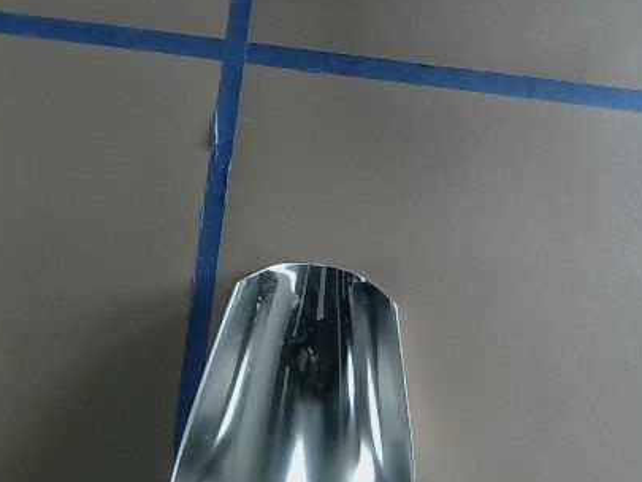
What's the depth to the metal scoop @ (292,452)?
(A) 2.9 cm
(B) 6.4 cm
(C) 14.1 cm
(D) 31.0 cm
D

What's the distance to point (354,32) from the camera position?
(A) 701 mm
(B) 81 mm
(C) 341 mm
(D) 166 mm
C

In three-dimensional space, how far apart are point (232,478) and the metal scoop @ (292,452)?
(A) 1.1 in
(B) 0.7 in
A

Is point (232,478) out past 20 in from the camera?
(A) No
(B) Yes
A

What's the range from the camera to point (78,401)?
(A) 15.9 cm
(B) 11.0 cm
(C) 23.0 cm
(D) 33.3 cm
D

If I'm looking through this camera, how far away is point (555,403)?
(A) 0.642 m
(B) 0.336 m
B

